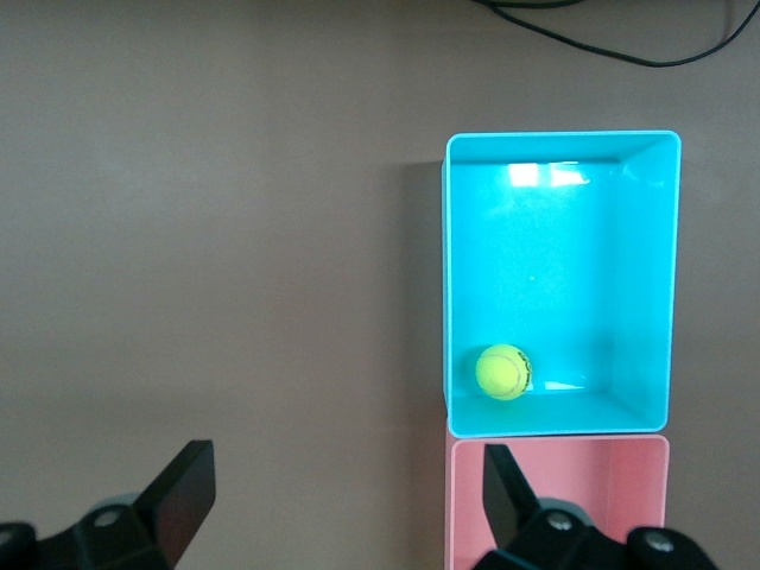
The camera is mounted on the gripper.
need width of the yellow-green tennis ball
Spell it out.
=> Sixty-five millimetres.
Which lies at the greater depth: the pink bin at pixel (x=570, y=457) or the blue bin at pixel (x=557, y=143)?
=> The pink bin.
